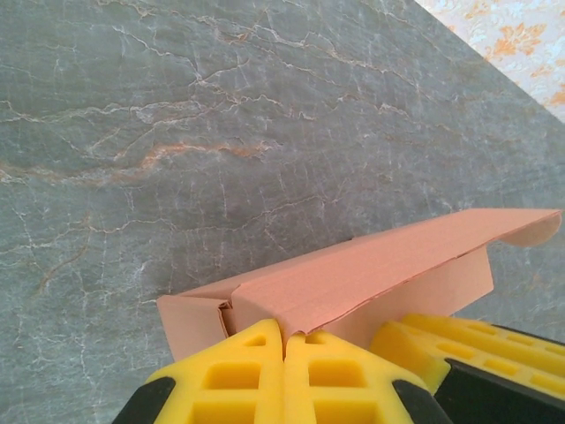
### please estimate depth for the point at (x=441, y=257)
~11.9 centimetres

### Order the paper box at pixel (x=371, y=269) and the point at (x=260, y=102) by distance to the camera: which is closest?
the paper box at pixel (x=371, y=269)

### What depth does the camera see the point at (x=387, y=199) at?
~30.4 centimetres

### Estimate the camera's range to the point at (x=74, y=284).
~17.6 centimetres

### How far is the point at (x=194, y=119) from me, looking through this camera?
~22.5 centimetres

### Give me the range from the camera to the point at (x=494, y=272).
~37.0 centimetres

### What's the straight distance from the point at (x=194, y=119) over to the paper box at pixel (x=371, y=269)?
~16.2 centimetres

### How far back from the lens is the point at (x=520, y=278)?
~39.4 centimetres

